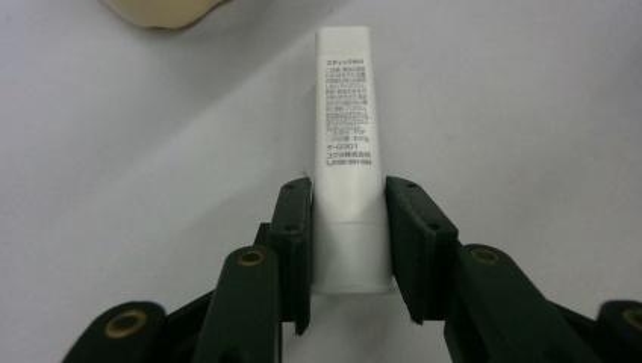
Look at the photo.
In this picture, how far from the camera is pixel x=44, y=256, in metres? 0.110 metres.
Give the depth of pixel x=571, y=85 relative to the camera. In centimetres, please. 14.8 centimetres.
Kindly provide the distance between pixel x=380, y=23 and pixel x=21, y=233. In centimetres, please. 16.3 centimetres.
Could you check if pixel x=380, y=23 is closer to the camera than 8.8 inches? Yes.
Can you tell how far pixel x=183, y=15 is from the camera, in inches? 5.0 inches.
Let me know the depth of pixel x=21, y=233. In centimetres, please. 11.2 centimetres.
